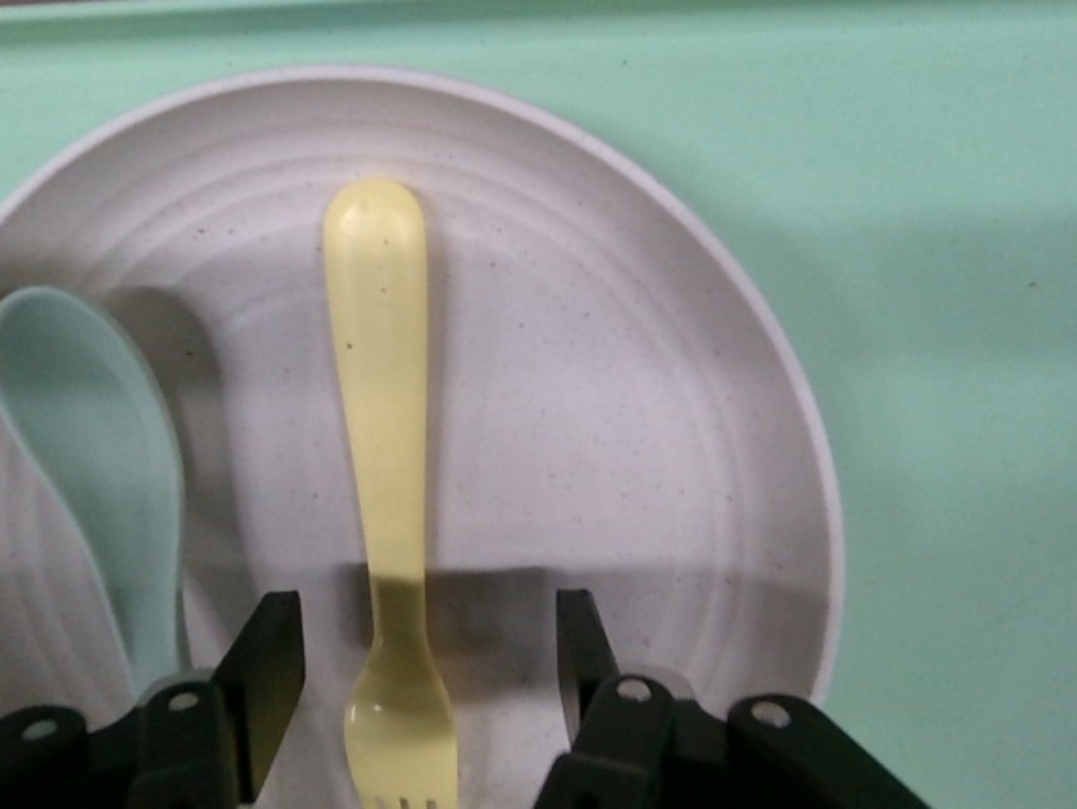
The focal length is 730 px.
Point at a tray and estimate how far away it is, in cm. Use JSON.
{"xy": [864, 120], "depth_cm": 15.0}
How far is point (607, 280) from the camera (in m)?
0.15
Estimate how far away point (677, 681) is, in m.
0.16
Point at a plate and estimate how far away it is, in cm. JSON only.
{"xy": [630, 450], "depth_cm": 16.1}
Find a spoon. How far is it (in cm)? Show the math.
Pixel: (76, 392)
Edges: (26, 288), (182, 615)
Span in the image = √((182 - 26)² + (615 - 288)²) = 362 px
Physical span ≈ 7.6 cm
Distance from the camera = focal length × physical span / span in the image = 730 × 7.6 / 362 = 15.3 cm
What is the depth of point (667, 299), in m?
0.15
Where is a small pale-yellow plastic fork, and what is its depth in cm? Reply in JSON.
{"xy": [399, 713], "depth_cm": 16.2}
